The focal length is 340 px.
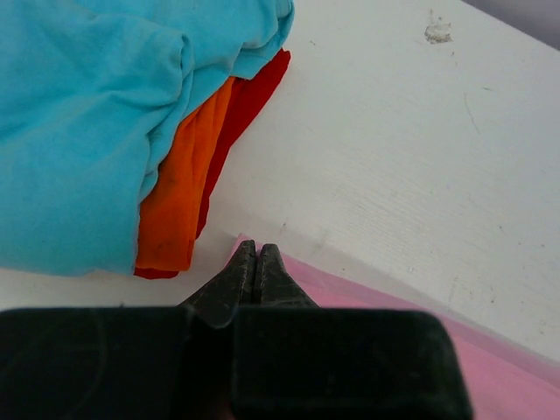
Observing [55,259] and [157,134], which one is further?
[157,134]

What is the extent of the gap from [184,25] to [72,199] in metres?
0.123

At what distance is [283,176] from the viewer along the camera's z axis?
272 mm

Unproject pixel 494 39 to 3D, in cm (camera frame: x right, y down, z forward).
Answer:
(21.3, -16.7, 32.7)

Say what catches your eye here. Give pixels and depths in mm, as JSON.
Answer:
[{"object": "teal t-shirt", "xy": [79, 131], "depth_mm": 189}]

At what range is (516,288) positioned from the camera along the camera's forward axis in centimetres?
26.6

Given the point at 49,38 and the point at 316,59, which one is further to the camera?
the point at 316,59

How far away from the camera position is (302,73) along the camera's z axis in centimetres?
29.8

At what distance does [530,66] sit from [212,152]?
31.3 cm

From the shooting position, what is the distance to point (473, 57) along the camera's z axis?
31.9cm

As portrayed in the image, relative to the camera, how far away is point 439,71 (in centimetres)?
31.1

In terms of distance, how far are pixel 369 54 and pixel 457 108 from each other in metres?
0.091

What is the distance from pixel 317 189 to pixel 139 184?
14.0 cm

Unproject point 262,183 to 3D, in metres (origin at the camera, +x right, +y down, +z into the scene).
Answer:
(-0.008, -0.023, 0.269)

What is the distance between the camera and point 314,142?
282mm

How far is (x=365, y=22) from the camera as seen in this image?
0.318 meters

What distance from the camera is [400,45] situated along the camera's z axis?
0.315 meters

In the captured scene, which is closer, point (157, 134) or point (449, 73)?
point (157, 134)
